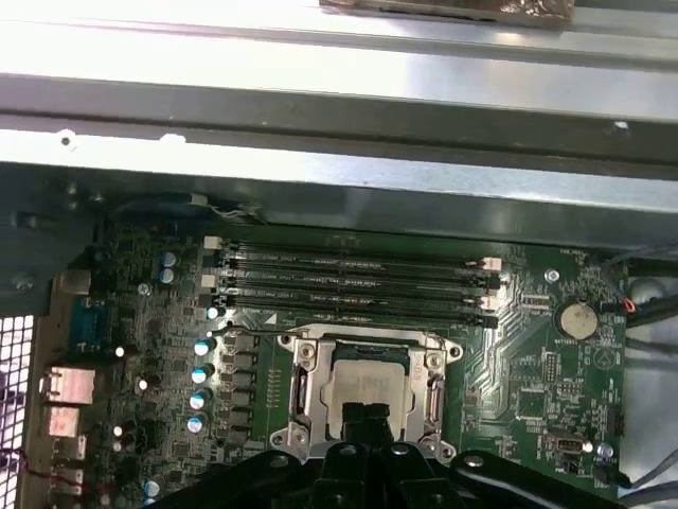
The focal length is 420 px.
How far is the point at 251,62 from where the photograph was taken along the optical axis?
265mm

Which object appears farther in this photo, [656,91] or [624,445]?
[656,91]

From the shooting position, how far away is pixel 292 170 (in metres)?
0.088

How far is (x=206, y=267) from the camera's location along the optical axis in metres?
0.220

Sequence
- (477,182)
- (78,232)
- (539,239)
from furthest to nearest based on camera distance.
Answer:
1. (539,239)
2. (78,232)
3. (477,182)

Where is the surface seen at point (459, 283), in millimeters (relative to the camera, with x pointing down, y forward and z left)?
(13, 232, -68)

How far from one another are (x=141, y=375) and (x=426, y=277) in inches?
6.57

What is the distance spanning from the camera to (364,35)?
0.873 feet

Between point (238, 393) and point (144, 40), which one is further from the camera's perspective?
point (144, 40)

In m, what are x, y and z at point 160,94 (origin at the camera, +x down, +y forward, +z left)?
(-0.034, 0.088, 0.037)

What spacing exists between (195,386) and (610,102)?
30.6 cm

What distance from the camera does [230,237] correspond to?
23.6 centimetres

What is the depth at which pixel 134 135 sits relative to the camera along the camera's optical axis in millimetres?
89

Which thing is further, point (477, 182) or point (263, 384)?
point (263, 384)

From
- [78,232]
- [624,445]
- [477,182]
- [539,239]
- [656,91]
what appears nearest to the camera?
[477,182]

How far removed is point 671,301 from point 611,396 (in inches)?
2.62

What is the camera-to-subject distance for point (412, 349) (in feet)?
0.743

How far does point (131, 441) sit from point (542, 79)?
1.071 ft

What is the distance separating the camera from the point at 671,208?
0.289 ft

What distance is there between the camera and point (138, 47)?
0.870 ft

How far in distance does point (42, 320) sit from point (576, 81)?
335 millimetres

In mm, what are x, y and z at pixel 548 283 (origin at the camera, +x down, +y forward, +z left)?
(14, 235, -119)

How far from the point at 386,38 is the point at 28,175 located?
0.215m
